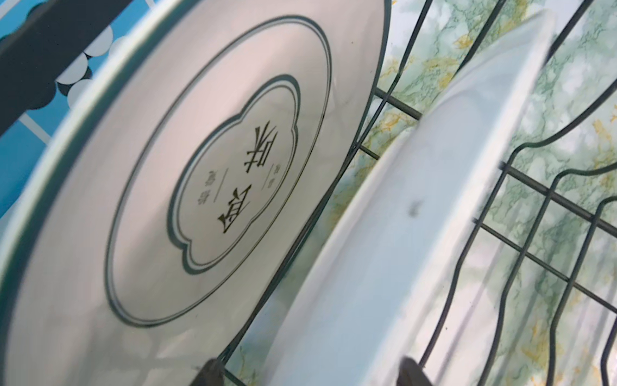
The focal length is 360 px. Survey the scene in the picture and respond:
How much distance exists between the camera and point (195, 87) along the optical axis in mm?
87

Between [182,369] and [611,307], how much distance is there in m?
0.229

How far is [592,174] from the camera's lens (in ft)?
0.759

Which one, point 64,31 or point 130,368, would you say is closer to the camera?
point 64,31

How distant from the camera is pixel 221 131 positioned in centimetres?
10.7

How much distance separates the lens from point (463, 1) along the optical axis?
0.270 m

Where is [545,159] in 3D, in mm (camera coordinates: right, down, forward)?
(153, -21, 236)

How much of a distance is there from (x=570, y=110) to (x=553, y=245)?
0.091 metres

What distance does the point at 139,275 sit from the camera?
10.6 cm

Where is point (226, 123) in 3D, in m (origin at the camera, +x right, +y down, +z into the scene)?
(-0.024, -0.020, 0.108)

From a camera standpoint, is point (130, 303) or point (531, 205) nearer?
point (130, 303)

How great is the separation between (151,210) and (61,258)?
0.091 ft

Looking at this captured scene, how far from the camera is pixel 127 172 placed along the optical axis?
0.081 m

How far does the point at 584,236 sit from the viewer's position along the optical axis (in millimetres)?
222

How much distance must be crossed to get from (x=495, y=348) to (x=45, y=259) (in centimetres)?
21.5

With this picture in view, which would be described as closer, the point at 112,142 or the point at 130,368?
the point at 112,142

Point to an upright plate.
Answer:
(414, 232)

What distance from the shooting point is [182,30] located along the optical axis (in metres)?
0.071
